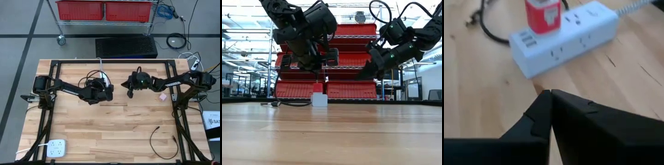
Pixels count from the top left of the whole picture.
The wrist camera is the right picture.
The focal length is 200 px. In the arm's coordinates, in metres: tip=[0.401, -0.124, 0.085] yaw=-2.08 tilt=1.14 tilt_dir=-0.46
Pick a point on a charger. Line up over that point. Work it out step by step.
Charger: at (542, 13)
Going straight down, the gripper lands at: (553, 155)
Offset right in the image: about 0.000 m
Offset up in the image: about 0.117 m
Image right, in the arm's axes = (cos(yaw), sin(yaw)) = (cos(-2.08), sin(-2.08)) = (-0.487, -0.873)
Image up, in the arm's axes = (-sin(yaw), cos(yaw)) = (0.873, -0.487)
Move = offset right * image right + offset up * image up = 0.000 * (-0.487, -0.873) + 0.117 * (0.873, -0.487) = (0.102, -0.057) m
Target = tip + move = (0.401, -0.124) + (0.102, -0.057) = (0.503, -0.181) m
Distance to move = sqrt(0.102^2 + (-0.057)^2) = 0.117 m
Lined up before the move (within 0.02 m)? 0.117 >= 0.02, so no
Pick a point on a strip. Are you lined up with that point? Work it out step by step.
Strip: at (568, 38)
Going straight down, the gripper lands at: (553, 155)
Offset right in the image: about 0.027 m
Offset up in the image: about 0.116 m
Image right, in the arm's axes = (cos(yaw), sin(yaw)) = (cos(-2.08), sin(-2.08)) = (-0.487, -0.873)
Image up, in the arm's axes = (-sin(yaw), cos(yaw)) = (0.873, -0.487)
Move = offset right * image right + offset up * image up = 0.027 * (-0.487, -0.873) + 0.116 * (0.873, -0.487) = (0.088, -0.080) m
Target = tip + move = (0.401, -0.124) + (0.088, -0.080) = (0.489, -0.204) m
Distance to move = sqrt(0.088^2 + (-0.080)^2) = 0.119 m
Lined up (within 0.02 m)? 0.119 >= 0.02, so no
